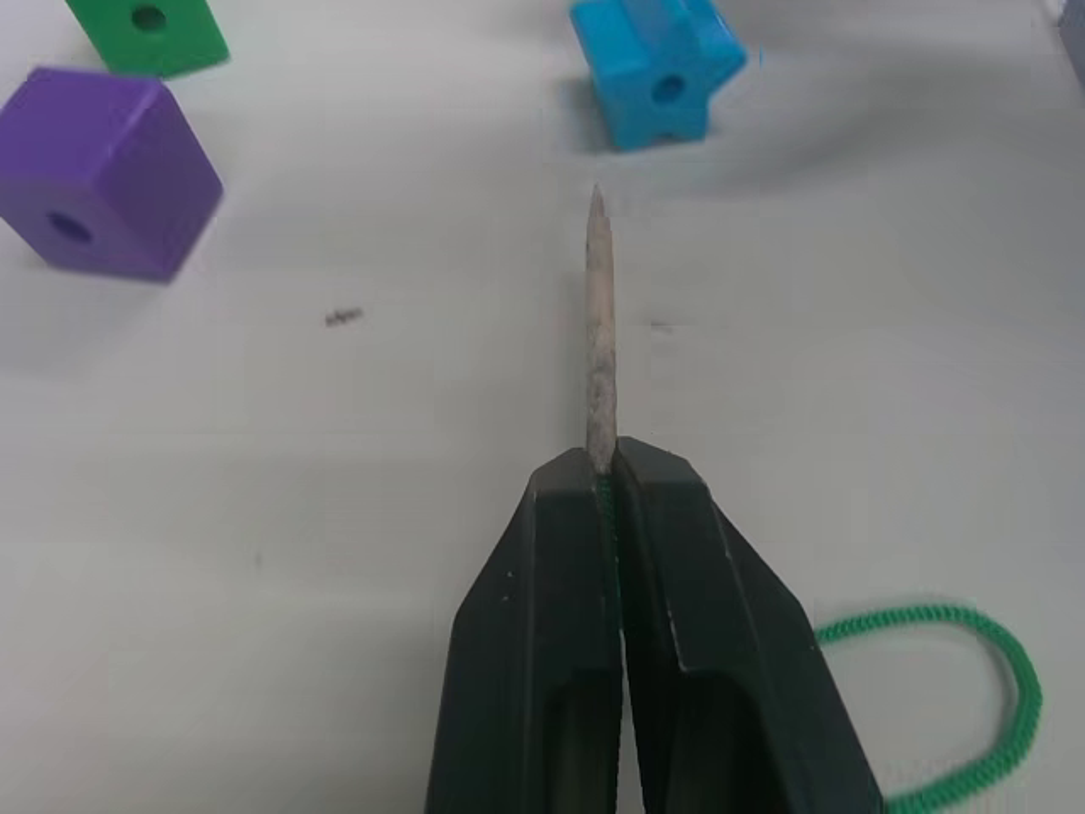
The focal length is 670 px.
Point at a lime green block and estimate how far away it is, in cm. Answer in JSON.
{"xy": [148, 38], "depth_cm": 15.8}
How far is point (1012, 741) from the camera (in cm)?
9.1
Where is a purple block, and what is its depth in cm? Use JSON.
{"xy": [111, 187], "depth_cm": 11.6}
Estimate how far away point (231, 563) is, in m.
0.108
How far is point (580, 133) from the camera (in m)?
0.157
